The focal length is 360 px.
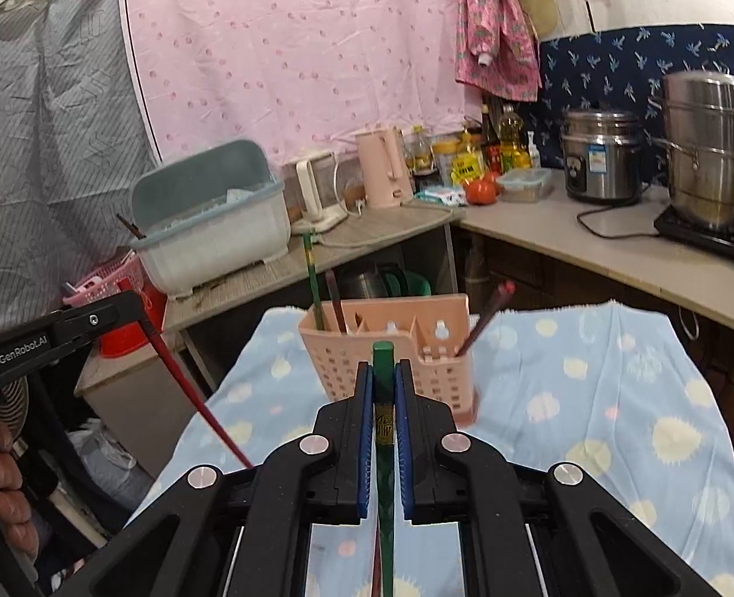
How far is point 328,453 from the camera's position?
74 mm

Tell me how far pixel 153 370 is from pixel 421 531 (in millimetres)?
751

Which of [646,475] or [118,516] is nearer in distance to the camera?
[646,475]

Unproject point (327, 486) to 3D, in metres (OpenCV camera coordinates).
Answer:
(-0.009, 0.039, 0.068)

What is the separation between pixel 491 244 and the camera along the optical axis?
1.04m

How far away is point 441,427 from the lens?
8.4cm

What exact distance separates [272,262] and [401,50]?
2.913 ft

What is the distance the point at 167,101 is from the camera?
0.83 m

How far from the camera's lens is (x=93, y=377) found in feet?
2.43

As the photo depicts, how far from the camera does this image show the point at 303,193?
96.3cm

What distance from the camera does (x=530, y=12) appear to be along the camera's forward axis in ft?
3.18

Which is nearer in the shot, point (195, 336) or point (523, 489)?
point (523, 489)

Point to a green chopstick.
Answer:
[385, 476]

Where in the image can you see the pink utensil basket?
(402, 351)

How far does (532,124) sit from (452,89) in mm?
360

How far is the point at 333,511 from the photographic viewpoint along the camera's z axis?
0.06 meters

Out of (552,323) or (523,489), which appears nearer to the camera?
(523,489)

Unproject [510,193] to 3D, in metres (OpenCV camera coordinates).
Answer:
(0.420, -0.308, 0.979)

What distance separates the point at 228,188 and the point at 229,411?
0.68m
